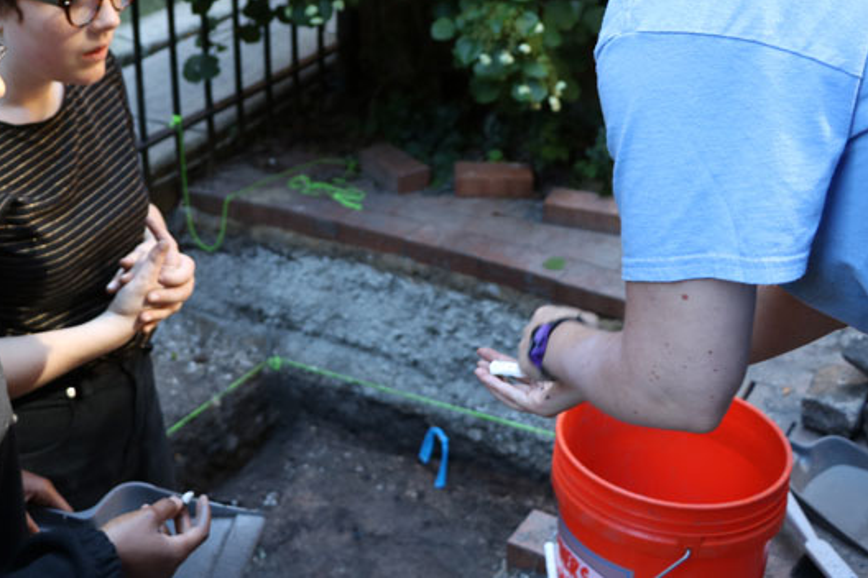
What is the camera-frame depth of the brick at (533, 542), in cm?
251.4
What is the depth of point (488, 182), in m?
3.959
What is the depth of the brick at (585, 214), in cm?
373.4
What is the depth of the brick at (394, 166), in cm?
407.4
